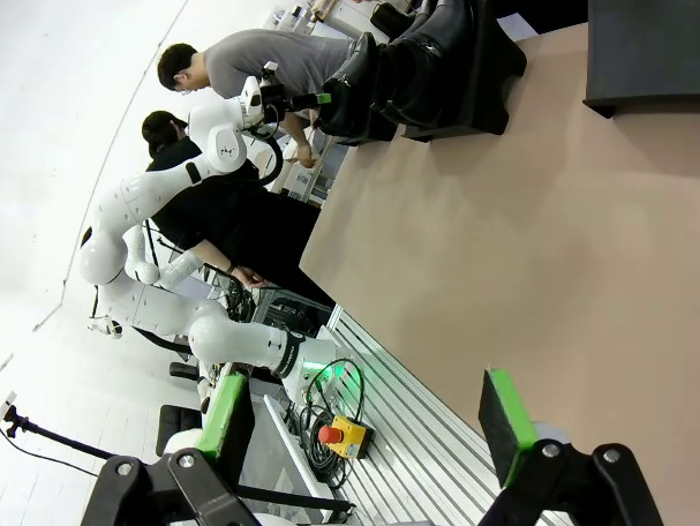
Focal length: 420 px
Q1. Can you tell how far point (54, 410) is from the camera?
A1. 7.0 ft.

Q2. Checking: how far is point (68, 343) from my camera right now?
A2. 9.2 ft.

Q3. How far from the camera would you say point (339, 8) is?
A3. 8.7 ft.

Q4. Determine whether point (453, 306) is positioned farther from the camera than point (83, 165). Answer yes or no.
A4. No.

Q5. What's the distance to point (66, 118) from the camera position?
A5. 8.8 ft.

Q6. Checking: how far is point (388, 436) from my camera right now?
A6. 2.6 ft.

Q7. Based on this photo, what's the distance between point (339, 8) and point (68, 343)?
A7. 10.9 ft.

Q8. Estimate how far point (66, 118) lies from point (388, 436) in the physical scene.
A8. 11.2 ft.

